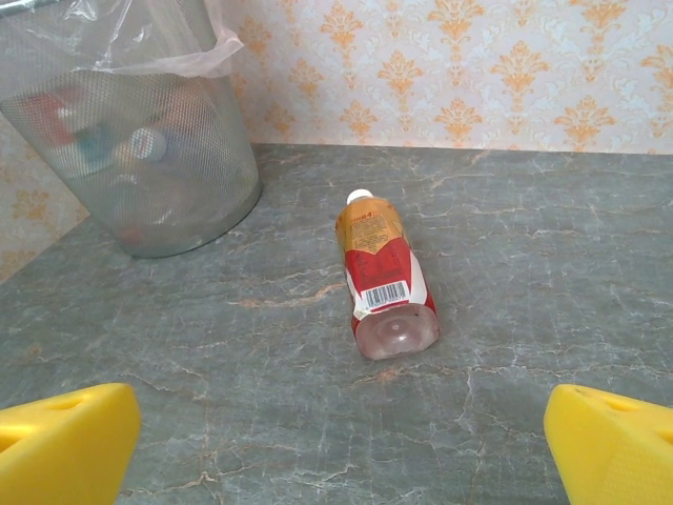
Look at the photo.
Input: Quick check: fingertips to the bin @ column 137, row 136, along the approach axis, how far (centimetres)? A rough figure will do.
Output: approximately 34 centimetres
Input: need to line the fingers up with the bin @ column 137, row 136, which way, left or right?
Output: left
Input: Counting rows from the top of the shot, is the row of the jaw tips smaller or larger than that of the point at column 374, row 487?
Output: smaller
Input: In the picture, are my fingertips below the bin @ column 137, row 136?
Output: yes
